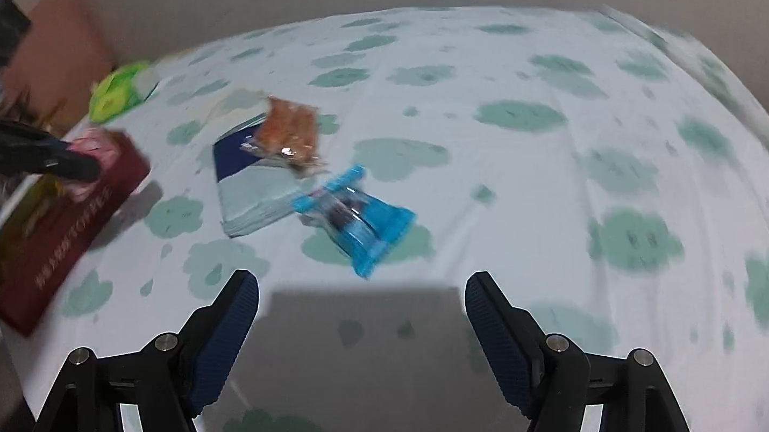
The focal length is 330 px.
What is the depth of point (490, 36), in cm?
36.1
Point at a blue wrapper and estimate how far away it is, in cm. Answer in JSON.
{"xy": [363, 225], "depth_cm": 16.5}
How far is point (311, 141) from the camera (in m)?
0.235
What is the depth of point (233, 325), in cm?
8.8
